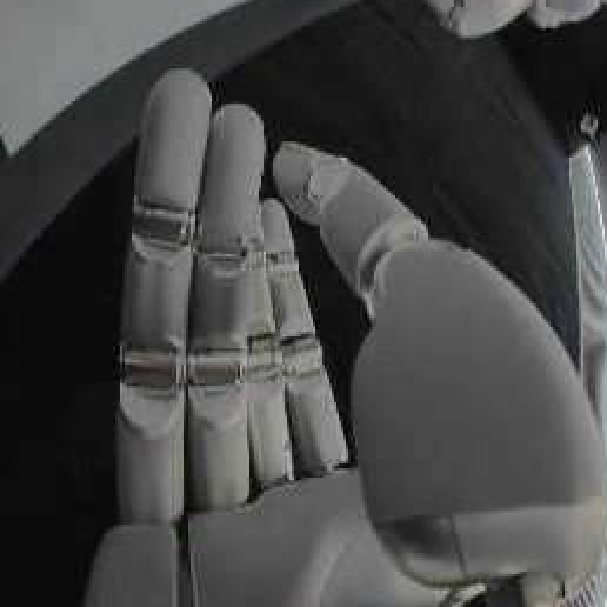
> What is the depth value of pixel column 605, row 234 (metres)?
1.65 m
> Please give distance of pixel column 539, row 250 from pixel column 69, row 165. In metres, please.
1.92 m
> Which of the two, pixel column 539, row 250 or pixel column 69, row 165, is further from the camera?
pixel column 539, row 250
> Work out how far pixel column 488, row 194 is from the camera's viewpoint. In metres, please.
1.24 m
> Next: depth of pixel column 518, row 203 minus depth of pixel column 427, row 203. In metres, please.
0.38 m
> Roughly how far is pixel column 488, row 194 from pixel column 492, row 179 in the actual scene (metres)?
0.11 m
